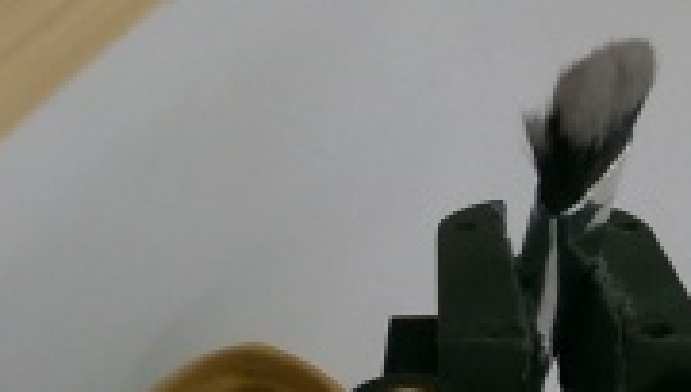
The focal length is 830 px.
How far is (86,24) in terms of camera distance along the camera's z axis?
414 millimetres

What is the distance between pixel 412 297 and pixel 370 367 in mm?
32

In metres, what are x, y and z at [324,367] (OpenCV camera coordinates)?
(-0.007, 0.064, 0.311)

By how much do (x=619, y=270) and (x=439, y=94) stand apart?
289 mm

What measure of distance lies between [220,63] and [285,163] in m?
0.059

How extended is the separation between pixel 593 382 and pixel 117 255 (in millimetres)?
272

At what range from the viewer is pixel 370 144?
35.9cm

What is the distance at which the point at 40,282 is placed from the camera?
327 millimetres

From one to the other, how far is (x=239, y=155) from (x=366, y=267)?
73 millimetres

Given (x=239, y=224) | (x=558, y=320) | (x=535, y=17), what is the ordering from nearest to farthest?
(x=558, y=320)
(x=239, y=224)
(x=535, y=17)

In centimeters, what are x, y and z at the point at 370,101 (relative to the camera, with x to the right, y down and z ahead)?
(1.2, -4.1, 37.0)

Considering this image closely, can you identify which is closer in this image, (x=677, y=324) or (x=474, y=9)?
(x=677, y=324)

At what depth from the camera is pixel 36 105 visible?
0.392 meters

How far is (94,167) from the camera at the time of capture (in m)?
0.352

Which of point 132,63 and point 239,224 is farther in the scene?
point 132,63

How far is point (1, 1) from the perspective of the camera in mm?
421

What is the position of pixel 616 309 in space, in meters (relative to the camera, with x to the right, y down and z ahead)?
(0.028, 0.012, 0.081)

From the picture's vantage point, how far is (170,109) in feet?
1.202

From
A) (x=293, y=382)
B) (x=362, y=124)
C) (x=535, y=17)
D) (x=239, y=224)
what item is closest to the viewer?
(x=293, y=382)

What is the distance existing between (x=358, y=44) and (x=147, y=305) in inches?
5.91

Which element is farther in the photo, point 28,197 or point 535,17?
point 535,17

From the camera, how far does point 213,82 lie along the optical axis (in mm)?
373

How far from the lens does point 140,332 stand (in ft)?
1.042
